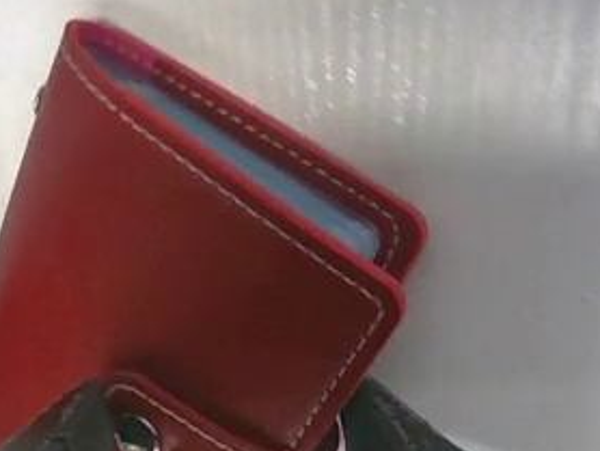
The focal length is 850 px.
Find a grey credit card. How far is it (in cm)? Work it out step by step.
Location: (305, 199)
Endpoints: (92, 47), (378, 249)
Apparent span = sqrt((378 - 92)^2 + (249 - 47)^2) = 350 px
Real span: about 6.1 cm
Distance from the camera = focal length * real span / apparent span = 850 * 6.1 / 350 = 14.8 cm
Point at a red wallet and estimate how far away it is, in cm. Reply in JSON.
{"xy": [195, 264], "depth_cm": 13.6}
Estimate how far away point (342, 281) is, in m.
0.125
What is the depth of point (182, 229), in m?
0.135
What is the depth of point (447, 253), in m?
0.142
